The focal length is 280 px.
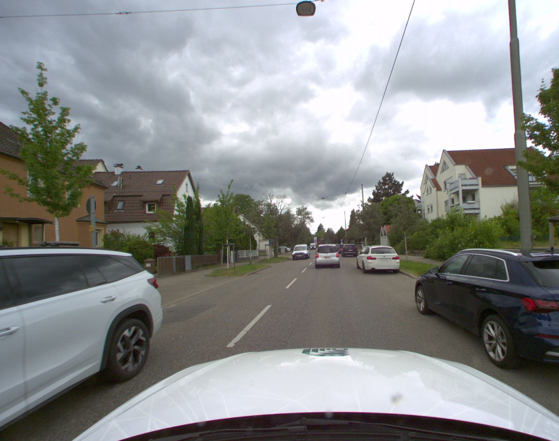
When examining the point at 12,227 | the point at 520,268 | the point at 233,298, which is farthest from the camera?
the point at 12,227

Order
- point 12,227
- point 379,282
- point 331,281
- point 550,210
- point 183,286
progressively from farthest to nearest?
point 550,210 > point 12,227 > point 183,286 > point 331,281 > point 379,282

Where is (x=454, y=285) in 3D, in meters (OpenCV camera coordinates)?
(2.83, 1.03, 4.12)

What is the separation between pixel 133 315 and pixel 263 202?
103ft

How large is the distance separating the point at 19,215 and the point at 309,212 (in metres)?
40.5

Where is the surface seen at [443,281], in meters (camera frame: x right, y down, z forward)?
(2.87, 1.03, 4.49)

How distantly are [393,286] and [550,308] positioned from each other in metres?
7.45

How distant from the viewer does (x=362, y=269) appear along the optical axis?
54.6 ft

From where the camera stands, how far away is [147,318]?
410 centimetres

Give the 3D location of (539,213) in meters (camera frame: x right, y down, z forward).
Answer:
(22.80, -0.69, 21.72)

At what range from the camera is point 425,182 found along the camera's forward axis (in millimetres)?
43413

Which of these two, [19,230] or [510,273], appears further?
[19,230]

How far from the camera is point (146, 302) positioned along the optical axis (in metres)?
4.10

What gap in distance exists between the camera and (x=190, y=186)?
35214 millimetres

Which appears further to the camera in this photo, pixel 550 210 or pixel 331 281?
pixel 550 210

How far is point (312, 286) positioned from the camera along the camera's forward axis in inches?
397

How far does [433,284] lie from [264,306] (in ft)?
13.8

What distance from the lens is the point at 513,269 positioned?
3.01 m

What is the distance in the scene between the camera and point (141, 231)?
29.0m

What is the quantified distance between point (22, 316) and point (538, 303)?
486 centimetres

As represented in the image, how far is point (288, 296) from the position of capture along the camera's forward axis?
8.48 meters

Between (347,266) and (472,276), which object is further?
(347,266)

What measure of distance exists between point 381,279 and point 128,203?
26634 mm
